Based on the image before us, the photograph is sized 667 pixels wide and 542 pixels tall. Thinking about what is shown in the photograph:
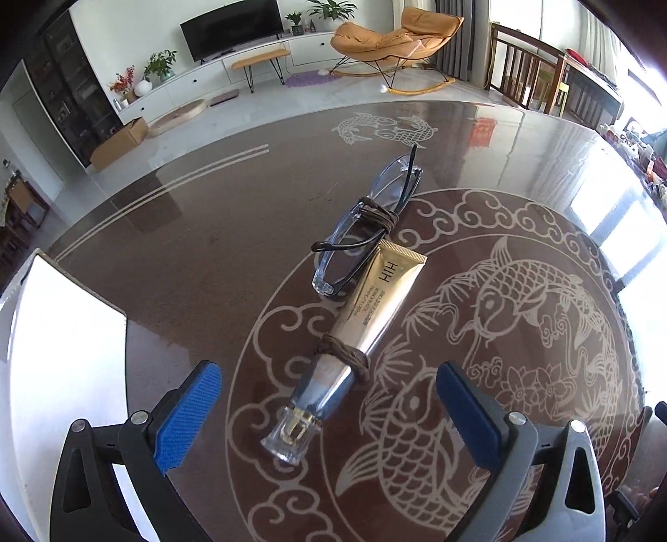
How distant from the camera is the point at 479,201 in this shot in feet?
0.61

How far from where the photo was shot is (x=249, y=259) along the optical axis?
0.18 metres

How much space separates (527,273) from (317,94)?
2084mm

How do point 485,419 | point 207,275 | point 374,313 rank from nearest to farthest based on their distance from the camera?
point 485,419 → point 374,313 → point 207,275

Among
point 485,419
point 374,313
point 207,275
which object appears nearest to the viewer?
point 485,419

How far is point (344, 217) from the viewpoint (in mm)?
192

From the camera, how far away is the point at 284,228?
195 mm

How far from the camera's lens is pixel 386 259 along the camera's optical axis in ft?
0.49

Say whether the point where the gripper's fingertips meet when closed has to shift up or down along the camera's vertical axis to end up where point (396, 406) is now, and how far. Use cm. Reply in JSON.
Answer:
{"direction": "down", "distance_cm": 3.1}

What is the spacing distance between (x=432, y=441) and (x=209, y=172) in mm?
327

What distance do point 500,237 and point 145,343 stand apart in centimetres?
29.7

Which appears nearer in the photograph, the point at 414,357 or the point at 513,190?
the point at 414,357

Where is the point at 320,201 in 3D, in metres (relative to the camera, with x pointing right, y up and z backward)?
(-0.009, 0.070, -0.205)

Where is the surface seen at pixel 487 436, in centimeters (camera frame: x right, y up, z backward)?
(5.0, -4.9, -6.0)

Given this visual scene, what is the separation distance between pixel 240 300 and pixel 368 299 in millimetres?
88

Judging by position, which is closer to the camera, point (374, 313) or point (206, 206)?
point (374, 313)

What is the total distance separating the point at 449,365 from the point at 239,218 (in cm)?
19.5

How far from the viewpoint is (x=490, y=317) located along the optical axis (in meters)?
0.14

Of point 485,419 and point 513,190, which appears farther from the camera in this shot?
point 513,190

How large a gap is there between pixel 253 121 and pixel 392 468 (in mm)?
1897

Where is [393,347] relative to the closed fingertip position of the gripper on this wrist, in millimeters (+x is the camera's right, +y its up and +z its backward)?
(37, -1, -12)

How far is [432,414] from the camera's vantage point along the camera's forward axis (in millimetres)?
121

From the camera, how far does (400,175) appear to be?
20.9 cm

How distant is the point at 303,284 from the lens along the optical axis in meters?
0.17

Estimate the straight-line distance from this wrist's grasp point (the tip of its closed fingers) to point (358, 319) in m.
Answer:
0.02

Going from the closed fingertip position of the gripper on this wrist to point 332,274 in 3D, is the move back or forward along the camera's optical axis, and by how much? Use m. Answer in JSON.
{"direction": "forward", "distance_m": 0.039}

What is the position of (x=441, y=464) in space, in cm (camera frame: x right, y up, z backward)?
(6.1, -9.8, -10.5)
